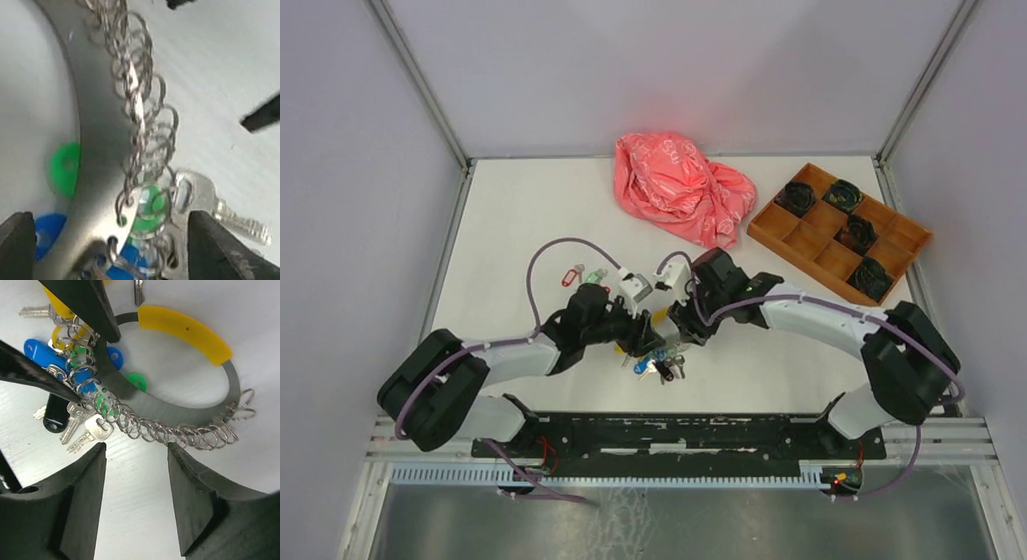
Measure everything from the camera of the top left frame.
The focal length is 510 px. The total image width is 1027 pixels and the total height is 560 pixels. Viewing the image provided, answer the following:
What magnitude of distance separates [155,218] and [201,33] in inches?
3.38

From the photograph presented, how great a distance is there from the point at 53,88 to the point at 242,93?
8.7cm

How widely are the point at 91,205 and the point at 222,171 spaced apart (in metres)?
0.062

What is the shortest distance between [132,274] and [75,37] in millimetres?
94

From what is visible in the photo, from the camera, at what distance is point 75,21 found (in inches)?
8.10

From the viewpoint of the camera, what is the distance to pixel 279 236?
0.743ft

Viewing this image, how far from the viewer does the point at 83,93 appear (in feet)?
0.658

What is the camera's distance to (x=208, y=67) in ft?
0.750

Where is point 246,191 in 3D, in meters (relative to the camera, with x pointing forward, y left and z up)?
(0.224, -0.046, -0.022)

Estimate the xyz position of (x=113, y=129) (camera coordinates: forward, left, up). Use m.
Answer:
(0.203, 0.011, 0.004)

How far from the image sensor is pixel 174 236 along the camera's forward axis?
0.205m

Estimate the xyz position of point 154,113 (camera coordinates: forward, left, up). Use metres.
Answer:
(0.212, -0.006, 0.011)

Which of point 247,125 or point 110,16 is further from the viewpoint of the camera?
point 110,16

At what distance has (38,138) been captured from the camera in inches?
7.48

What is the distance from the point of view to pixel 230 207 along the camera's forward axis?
21.9 cm

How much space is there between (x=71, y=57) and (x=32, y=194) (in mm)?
56

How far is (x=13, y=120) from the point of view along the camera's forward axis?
0.187m

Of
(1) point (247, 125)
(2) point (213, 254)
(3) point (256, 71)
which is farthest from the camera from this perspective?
(3) point (256, 71)

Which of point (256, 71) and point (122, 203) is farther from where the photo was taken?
point (256, 71)

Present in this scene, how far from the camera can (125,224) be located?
0.637ft

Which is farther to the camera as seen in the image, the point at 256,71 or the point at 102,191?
the point at 256,71

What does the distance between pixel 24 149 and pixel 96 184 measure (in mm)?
30

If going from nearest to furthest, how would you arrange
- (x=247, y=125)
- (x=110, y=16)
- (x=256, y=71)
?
(x=247, y=125)
(x=110, y=16)
(x=256, y=71)
